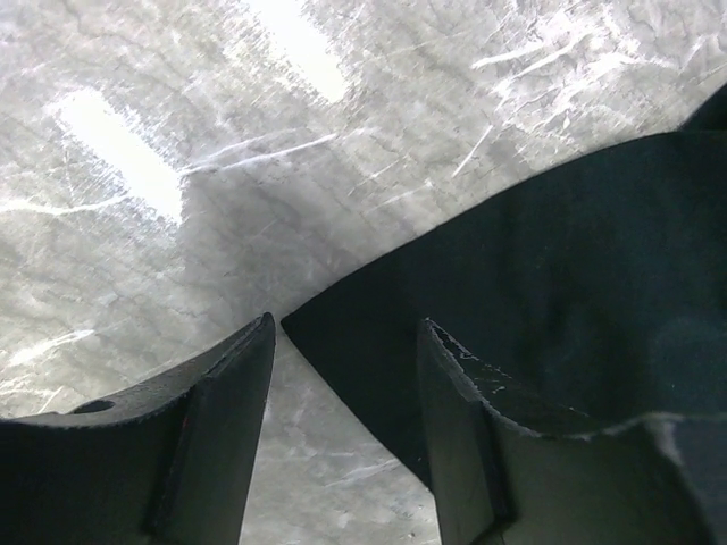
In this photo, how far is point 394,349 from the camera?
164 millimetres

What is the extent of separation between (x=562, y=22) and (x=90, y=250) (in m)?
0.16

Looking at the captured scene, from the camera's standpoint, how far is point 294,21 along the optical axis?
125 millimetres

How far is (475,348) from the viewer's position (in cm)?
17.1

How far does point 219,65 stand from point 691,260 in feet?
0.60

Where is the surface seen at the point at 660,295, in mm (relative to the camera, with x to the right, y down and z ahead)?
(118, 8, 174)

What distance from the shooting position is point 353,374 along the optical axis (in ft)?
0.54

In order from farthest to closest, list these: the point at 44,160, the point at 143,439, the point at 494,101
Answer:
the point at 494,101 > the point at 44,160 > the point at 143,439

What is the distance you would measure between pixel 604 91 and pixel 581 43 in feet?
0.06

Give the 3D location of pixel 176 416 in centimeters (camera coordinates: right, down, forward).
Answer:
(-3.1, 2.3, 7.4)

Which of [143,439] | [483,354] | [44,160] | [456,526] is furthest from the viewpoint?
[483,354]

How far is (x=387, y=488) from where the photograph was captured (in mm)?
187

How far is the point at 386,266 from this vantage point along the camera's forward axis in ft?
0.51

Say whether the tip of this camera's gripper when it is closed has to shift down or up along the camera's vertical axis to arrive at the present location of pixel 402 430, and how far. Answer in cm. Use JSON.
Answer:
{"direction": "down", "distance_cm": 4.5}

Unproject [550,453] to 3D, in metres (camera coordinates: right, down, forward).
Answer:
(0.019, 0.018, 0.045)

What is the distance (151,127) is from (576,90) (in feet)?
0.45

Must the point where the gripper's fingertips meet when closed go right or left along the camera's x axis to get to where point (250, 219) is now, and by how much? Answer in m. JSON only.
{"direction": "left", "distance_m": 0.029}

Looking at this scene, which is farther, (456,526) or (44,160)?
(44,160)

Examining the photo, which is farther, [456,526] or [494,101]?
[494,101]

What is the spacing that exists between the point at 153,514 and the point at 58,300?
9.6 centimetres

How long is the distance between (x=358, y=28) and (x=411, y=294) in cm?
8.7

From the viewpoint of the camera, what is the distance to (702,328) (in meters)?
0.18

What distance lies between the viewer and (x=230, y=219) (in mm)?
139

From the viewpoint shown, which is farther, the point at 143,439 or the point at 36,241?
the point at 36,241

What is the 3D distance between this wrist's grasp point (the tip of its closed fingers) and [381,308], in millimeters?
17

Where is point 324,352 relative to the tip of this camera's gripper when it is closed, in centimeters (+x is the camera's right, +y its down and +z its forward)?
(-0.7, 1.0, 1.0)

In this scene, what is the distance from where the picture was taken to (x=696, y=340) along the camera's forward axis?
185 mm
